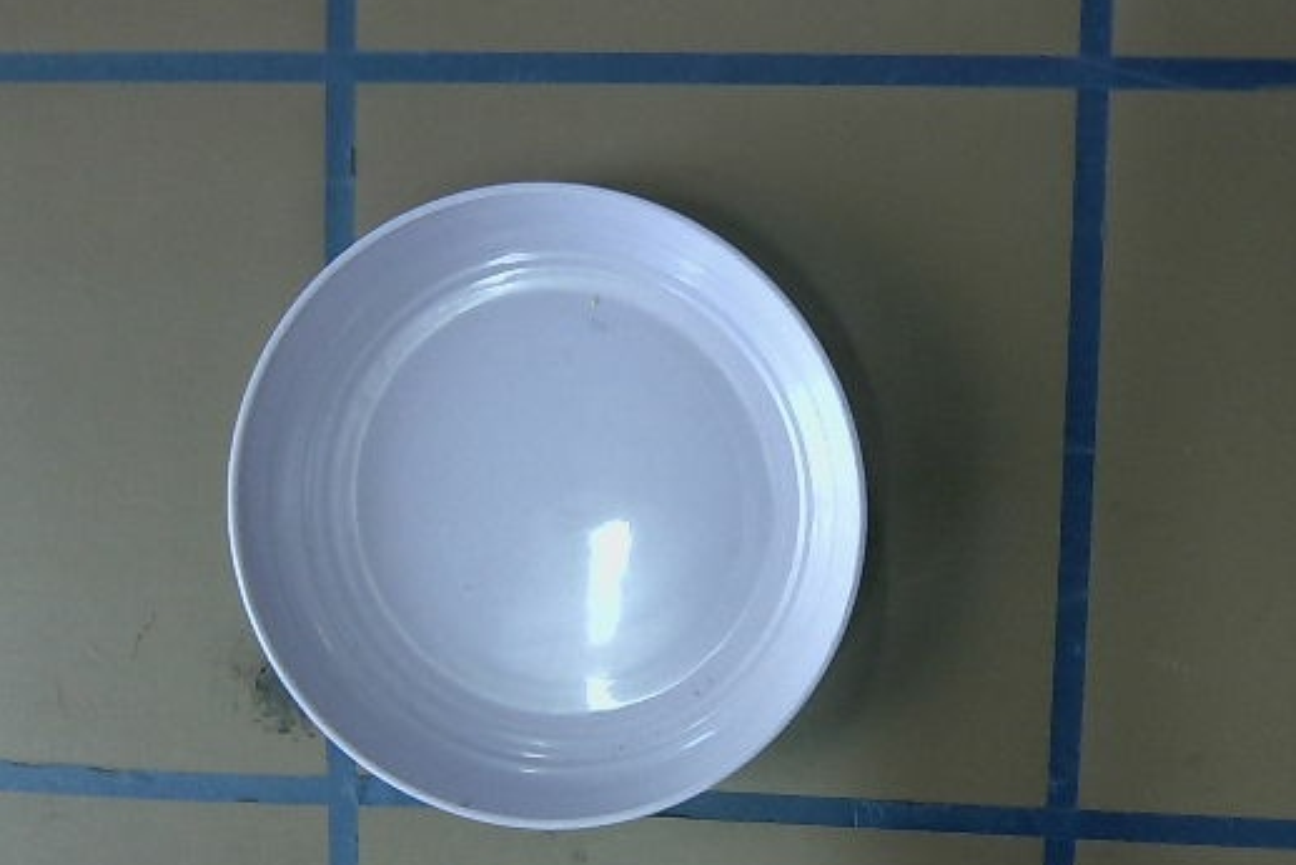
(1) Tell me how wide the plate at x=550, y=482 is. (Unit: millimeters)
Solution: 200 millimeters
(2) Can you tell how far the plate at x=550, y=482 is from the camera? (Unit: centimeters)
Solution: 38.1 centimeters
